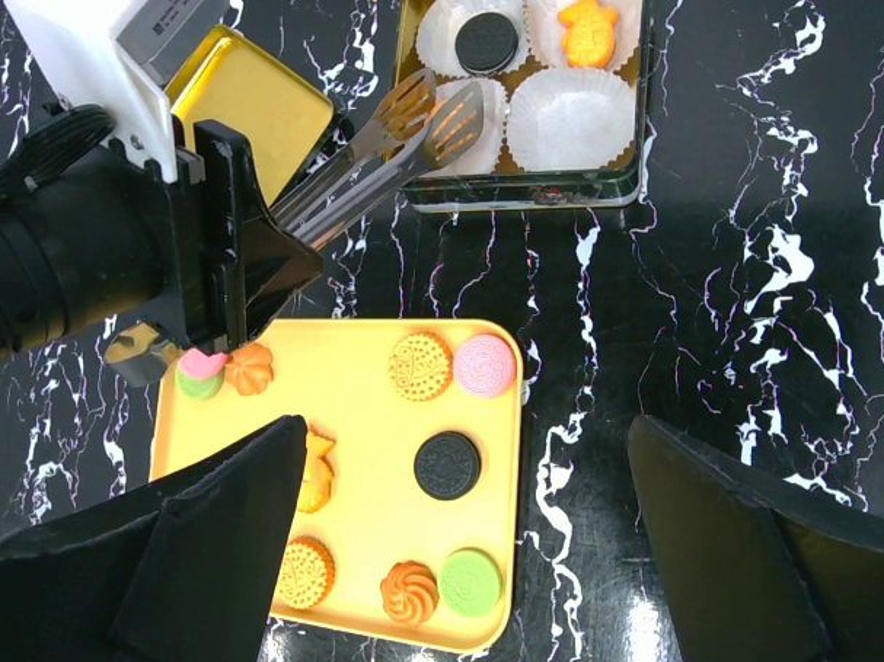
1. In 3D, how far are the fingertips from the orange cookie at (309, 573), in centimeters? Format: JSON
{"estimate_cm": 32}
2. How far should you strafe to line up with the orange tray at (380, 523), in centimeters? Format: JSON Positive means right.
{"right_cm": -6}
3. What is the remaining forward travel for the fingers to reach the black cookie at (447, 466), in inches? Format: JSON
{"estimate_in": 4}
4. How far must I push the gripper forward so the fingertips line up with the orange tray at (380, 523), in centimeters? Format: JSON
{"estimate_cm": 9}
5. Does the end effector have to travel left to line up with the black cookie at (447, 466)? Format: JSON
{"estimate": true}
